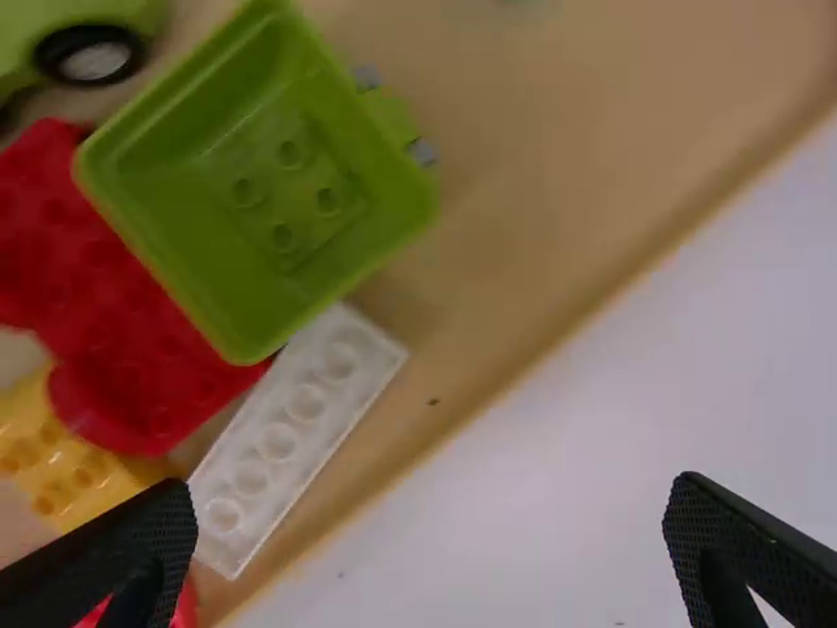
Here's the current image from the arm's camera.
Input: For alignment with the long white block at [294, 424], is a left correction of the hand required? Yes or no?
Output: Yes
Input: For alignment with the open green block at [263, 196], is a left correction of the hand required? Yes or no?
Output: Yes
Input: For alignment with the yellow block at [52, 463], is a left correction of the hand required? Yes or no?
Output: Yes
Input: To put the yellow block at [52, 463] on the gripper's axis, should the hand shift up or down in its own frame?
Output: In the gripper's frame, pointing straight at the yellow block at [52, 463] requires the gripper to move down.
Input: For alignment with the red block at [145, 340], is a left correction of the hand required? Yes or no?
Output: Yes
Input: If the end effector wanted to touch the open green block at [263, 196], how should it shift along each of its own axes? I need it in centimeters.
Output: Move 4.7cm to the left, 4.1cm up and 7.2cm forward.
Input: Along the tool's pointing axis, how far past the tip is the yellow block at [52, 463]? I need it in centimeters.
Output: Estimated 5.0cm.
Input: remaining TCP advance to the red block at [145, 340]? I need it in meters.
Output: About 0.058m along the axis.
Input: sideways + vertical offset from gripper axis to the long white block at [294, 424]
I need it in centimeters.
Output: It's 4.3cm to the left and 2.9cm down.
